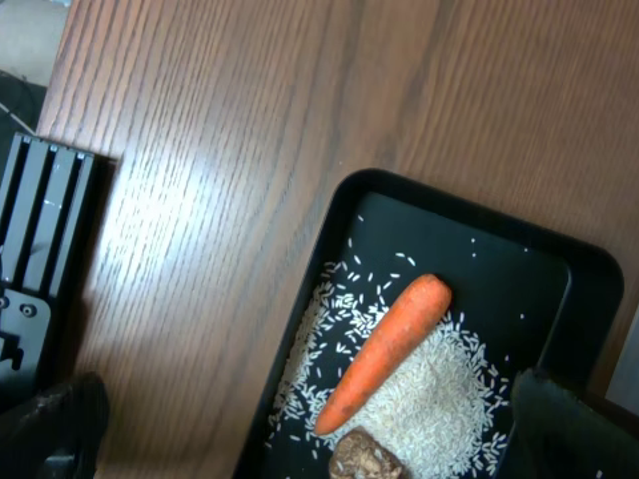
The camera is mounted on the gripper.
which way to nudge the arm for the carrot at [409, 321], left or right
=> Right
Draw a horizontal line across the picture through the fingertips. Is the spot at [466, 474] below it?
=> Yes
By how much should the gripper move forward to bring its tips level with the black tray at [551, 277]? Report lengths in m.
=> Around 0.186 m
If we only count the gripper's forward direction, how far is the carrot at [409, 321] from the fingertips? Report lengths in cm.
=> Around 15.6 cm
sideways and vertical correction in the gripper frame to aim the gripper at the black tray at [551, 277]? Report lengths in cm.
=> Right: 16.8 cm, down: 8.2 cm
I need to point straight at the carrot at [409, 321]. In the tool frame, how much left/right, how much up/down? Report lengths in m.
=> Right: 0.064 m, down: 0.096 m
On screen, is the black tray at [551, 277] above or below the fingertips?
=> Above
